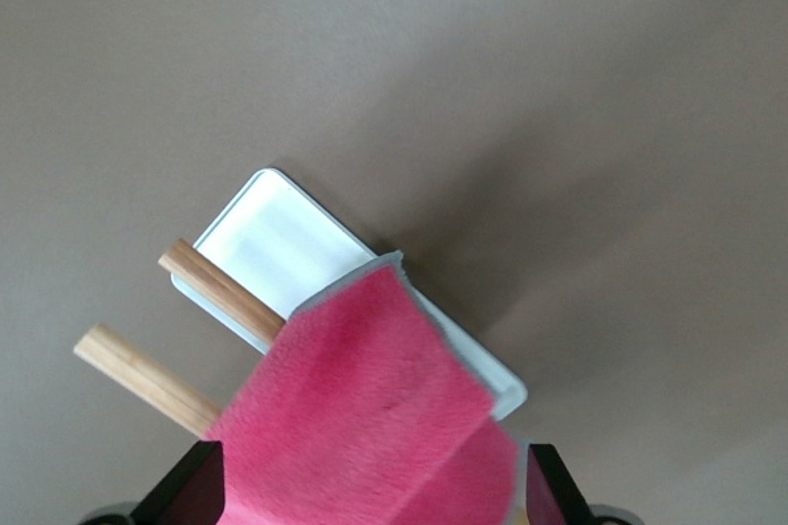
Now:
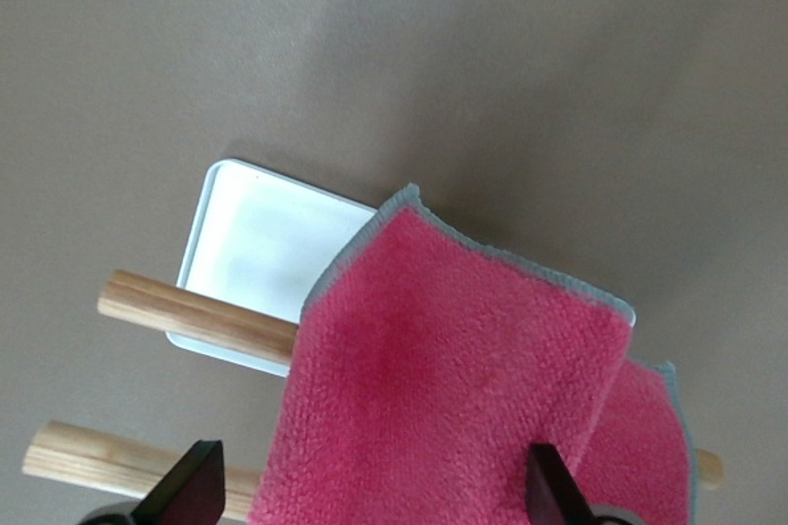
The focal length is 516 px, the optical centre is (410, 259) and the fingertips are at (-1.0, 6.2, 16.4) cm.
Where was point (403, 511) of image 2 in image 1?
[306, 469]
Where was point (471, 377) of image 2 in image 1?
[383, 399]
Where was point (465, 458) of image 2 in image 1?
[358, 451]
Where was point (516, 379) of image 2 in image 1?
[410, 412]
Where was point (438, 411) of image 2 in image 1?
[353, 413]
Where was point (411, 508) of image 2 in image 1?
[312, 469]
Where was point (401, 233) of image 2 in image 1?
[377, 283]
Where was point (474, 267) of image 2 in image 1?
[416, 325]
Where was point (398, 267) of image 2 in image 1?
[366, 305]
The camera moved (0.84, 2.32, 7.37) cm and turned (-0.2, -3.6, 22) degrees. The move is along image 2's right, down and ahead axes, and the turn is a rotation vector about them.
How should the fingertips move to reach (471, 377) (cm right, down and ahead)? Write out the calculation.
In image 1: (383, 399)
Lens distortion: small
Without the rotation = (383, 399) rotated by (0.2, 3.6, -22) degrees = (469, 391)
Shift in y = 391 - 377 = 14 px
Pixels from centre = 391 - 259 = 132 px
Depth = (focal length × move down - pixels from centre × move ahead) / shift = (516 × 2.32 - 132 × 7.37) / 14 = (1197.12 - 972.84) / 14 = 224.28 / 14 = 16.0 cm
Right of the camera = (x - centre x) × depth / focal length = (471 - 410) × 16.0 / 516 = 1.9 cm
Down from the camera = (y - centre y) × depth / focal length = (377 - 259) × 16.0 / 516 = 3.7 cm
From the fingertips = (right, down, depth) - fingertips = (1.9, 3.7, 16.0) - (-1.0, 6.2, 16.4) = (2.9, -2.5, -0.4) cm
Would closing now pinch that exact spot? no
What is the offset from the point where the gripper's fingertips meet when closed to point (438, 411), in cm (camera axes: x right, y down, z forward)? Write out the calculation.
In image 1: (353, 413)
Lens distortion: small
Without the rotation = (353, 413) rotated by (0.2, 3.6, -22) degrees = (446, 415)
Shift in x = 446 - 438 = 8 px, too small to triangulate
Depth by eye ≈ 15.4 cm
Right of the camera = (x - centre x) × depth / focal length = (438 - 410) × 15.4 / 516 = 0.8 cm
Down from the camera = (y - centre y) × depth / focal length = (411 - 259) × 15.4 / 516 = 4.5 cm
From the fingertips = (right, down, depth) - fingertips = (0.8, 4.5, 15.4) - (-1.0, 6.2, 16.4) = (1.8, -1.7, -1.0) cm
Would closing now pinch that exact spot? maybe
